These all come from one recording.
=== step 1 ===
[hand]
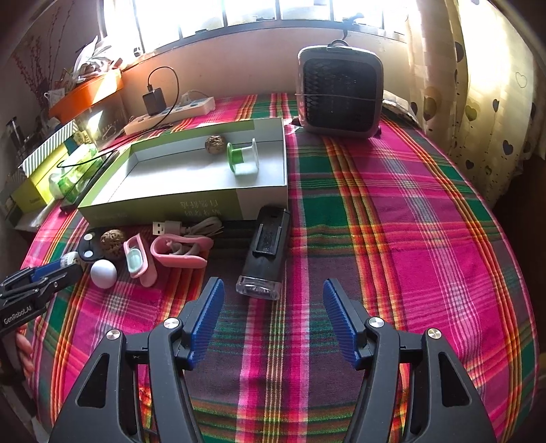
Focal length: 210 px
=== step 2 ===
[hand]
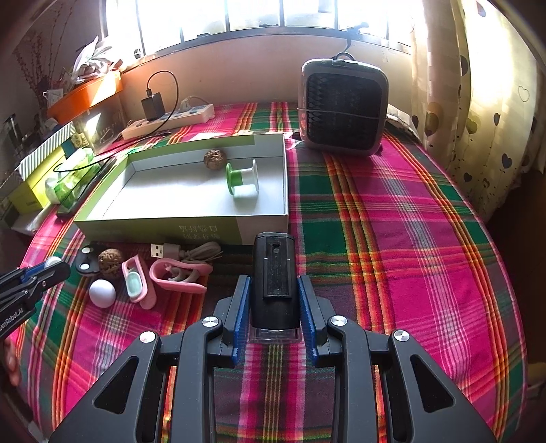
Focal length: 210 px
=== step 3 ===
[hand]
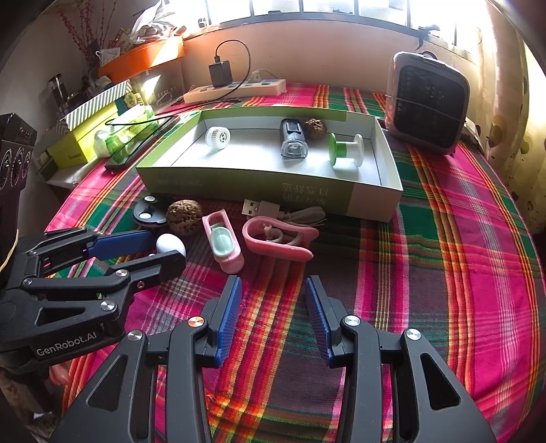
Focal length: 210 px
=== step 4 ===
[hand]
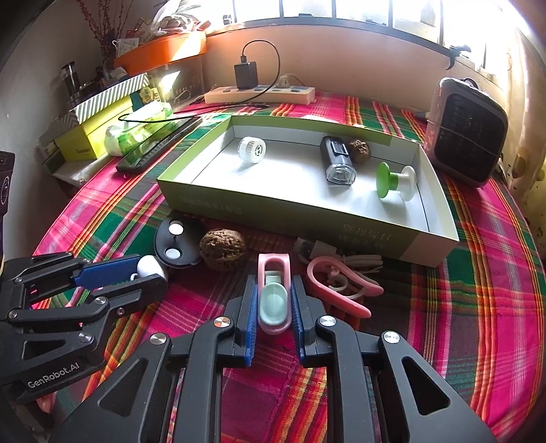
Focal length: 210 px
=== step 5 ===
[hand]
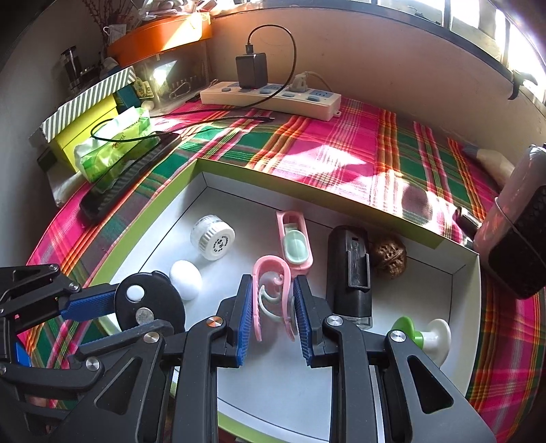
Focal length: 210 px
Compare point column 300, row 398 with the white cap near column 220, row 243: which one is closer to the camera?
point column 300, row 398

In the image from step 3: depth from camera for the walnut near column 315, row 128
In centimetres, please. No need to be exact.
22 cm

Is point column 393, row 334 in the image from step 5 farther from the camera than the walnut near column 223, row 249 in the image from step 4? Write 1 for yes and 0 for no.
0

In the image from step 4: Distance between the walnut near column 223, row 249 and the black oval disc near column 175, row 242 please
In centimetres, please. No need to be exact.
4 cm

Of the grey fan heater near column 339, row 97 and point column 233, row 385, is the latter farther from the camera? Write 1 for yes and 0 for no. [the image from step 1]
0

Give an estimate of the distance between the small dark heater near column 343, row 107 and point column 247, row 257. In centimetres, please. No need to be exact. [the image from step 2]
21 cm

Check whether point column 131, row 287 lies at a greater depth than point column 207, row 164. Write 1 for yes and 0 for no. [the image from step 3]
0

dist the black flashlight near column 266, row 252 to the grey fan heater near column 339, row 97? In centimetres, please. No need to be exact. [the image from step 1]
22 cm

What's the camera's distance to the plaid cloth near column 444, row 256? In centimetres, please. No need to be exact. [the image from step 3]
13 cm

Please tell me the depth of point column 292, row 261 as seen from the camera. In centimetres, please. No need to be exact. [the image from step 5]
12 cm

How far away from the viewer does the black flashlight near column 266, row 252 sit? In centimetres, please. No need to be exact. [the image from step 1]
13 cm

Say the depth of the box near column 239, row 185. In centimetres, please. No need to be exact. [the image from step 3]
16 cm

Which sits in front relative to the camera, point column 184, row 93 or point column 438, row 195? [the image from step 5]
point column 438, row 195

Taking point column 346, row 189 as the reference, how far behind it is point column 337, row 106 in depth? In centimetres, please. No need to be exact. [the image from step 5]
9 cm

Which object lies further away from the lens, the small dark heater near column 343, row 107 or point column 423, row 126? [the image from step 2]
point column 423, row 126

